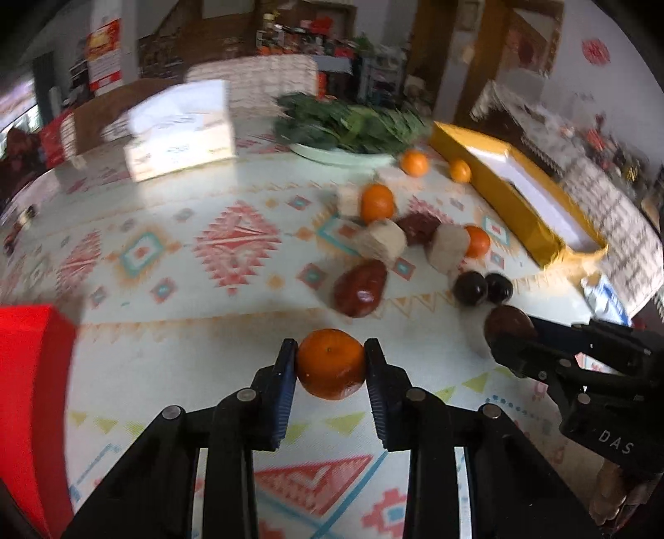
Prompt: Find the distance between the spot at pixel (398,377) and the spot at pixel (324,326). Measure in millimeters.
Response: 76

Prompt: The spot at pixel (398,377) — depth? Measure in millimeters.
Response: 86

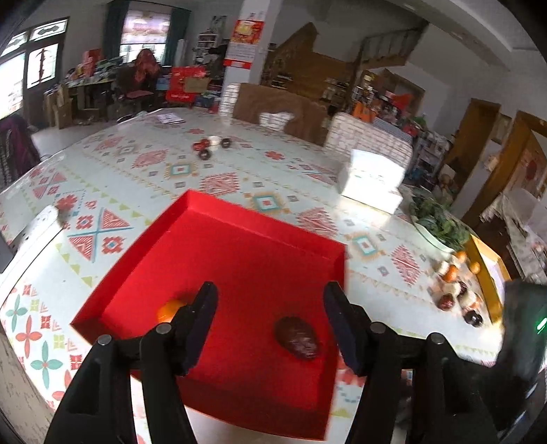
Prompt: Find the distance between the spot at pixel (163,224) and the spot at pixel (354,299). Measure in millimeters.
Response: 260

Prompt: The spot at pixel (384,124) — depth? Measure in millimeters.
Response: 2328

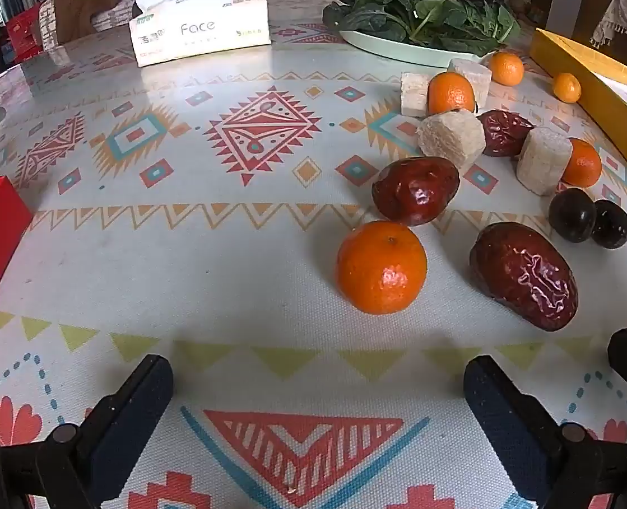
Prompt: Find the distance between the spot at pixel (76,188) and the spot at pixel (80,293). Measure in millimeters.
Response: 84

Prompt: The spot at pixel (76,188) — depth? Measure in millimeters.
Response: 175

